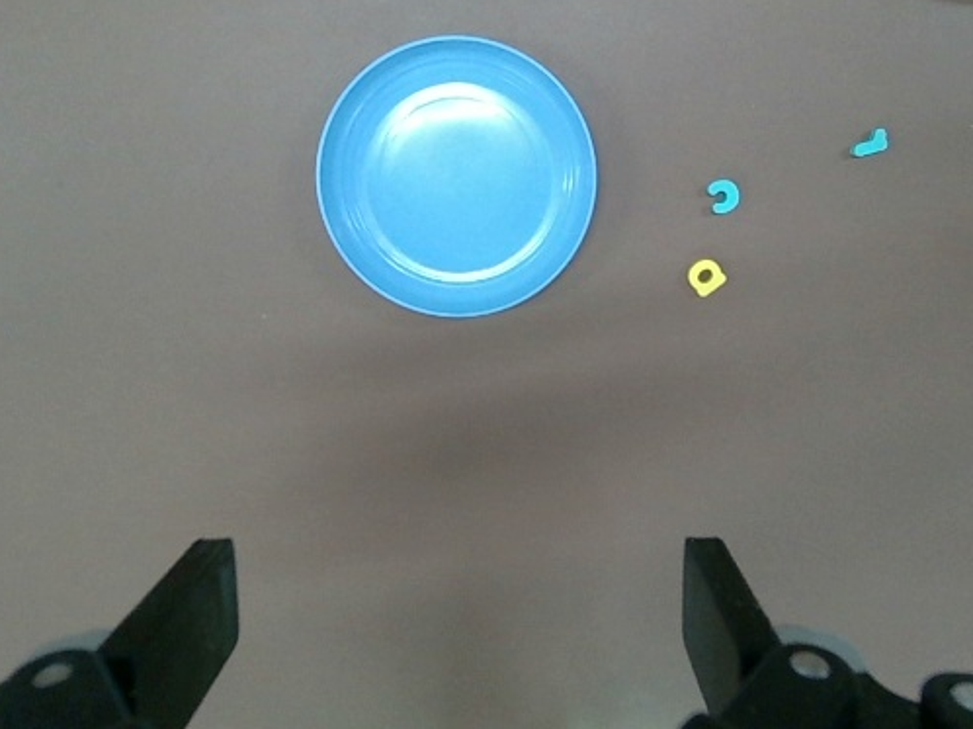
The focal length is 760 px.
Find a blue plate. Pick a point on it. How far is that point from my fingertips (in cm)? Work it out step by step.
Where the fingertips would meet: pixel (462, 554), depth ≈ 16.4 cm
Blue plate: pixel (454, 153), depth ≈ 54.9 cm
Ahead = object depth - fingertip depth = 54.9 - 16.4 = 38.5 cm
Right of the fingertips ≈ -3.0 cm
Down from the fingertips ≈ -14.5 cm
Distance = √(ahead² + right² + down²) = √(38.5² + (-3.0)² + (-14.5)²) = 41.2 cm
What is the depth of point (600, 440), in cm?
59.4
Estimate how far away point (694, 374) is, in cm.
58.7
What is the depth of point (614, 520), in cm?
60.5
